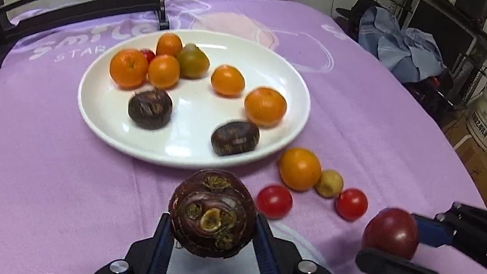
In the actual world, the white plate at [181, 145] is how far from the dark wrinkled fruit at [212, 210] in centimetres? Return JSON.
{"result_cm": 12.8}
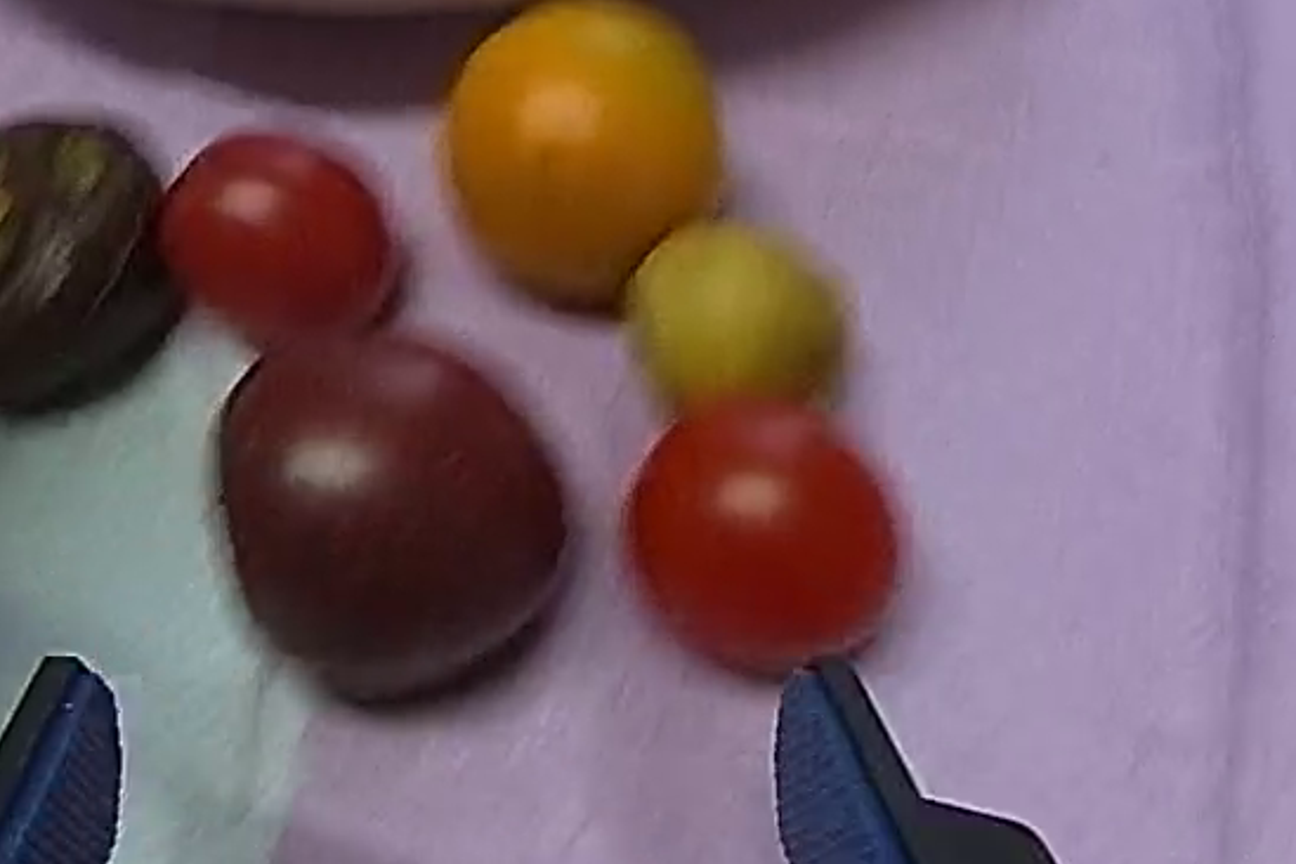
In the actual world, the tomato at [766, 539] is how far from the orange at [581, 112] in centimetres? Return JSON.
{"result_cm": 6.0}
